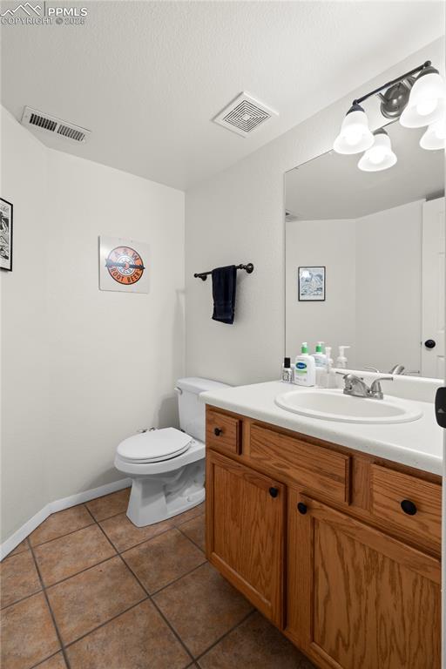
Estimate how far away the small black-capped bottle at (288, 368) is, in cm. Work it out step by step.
Edge pixels: (288, 357), (287, 382)
True size ~ 13.5 cm
Size in the image = sqrt((288 - 287)**2 + (382 - 357)**2) = 25 px
Focal length ~ 310 px
Depth = focal length * true size / size in the image = 310 * 13.5 / 25 = 167.4 cm
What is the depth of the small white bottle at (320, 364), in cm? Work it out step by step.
Edge pixels: (318, 342), (322, 385)
True size ~ 21.8 cm
Size in the image = sqrt((322 - 318)**2 + (385 - 342)**2) = 43 px
Depth = focal length * true size / size in the image = 310 * 21.8 / 43 = 157.2 cm
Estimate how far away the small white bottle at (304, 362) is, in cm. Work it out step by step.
Edge pixels: (304, 342), (304, 386)
True size ~ 21.8 cm
Size in the image = 386 - 342 = 44 px
Depth = focal length * true size / size in the image = 310 * 21.8 / 44 = 153.6 cm
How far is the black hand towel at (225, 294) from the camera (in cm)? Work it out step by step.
Edge pixels: (224, 266), (223, 323)
True size ~ 37.8 cm
Size in the image = sqrt((224 - 223)**2 + (323 - 266)**2) = 57 px
Depth = focal length * true size / size in the image = 310 * 37.8 / 57 = 205.6 cm
